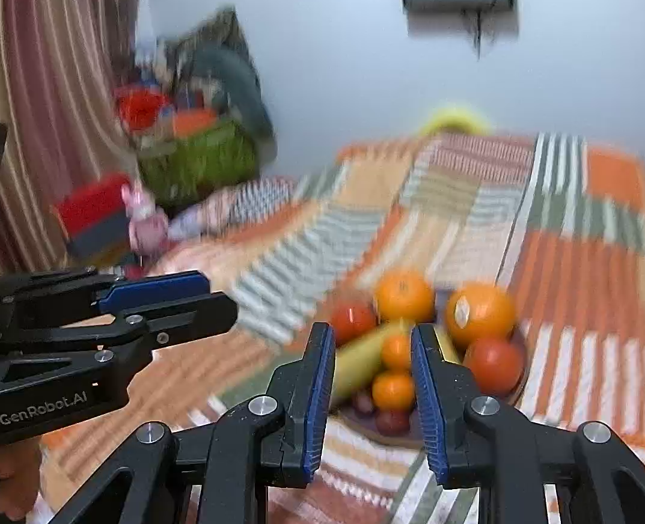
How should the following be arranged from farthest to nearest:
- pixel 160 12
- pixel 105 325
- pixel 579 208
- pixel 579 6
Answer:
pixel 160 12 > pixel 579 6 > pixel 579 208 > pixel 105 325

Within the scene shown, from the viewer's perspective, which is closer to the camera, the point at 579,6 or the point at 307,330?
the point at 307,330

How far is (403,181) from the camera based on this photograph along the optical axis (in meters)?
0.611

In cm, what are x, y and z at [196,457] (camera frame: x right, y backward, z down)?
(-2.7, -6.7, 4.1)

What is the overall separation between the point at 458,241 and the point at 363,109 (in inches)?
44.81

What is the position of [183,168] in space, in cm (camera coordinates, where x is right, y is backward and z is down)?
(-61.0, -150.0, -39.4)

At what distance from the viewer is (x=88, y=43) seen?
1356mm

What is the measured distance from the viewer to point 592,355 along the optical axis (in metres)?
0.275

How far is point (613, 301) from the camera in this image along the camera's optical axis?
31.6 cm

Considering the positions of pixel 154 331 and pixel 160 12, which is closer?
pixel 154 331

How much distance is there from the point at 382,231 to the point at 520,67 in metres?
1.007

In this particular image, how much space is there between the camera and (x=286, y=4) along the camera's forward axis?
1.333m

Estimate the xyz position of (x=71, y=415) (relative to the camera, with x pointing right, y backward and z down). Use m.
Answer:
(-0.076, -0.085, 0.045)

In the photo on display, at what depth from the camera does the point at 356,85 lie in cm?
141.1

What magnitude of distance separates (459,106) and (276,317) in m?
1.183

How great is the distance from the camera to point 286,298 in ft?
1.573

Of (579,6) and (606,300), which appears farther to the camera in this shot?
(579,6)

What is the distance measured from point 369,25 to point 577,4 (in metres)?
0.799

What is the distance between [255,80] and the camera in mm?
1568

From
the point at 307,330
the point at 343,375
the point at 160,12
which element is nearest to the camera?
the point at 343,375

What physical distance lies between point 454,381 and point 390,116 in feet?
4.880

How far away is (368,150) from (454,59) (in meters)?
0.796

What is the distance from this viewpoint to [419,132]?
1.395 m
